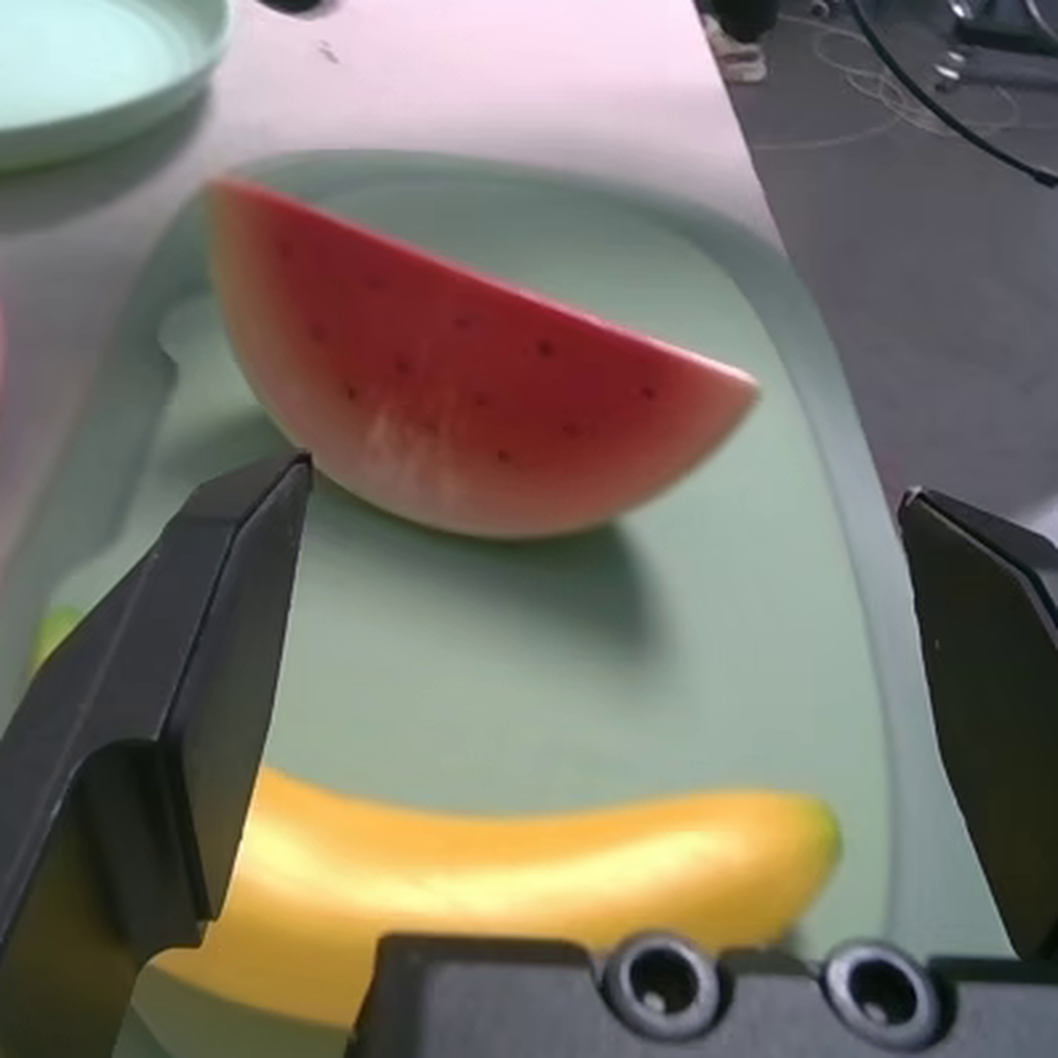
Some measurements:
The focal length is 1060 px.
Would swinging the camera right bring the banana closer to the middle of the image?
no
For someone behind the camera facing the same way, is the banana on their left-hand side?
yes
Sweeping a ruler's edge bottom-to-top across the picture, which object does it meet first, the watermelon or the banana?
the banana
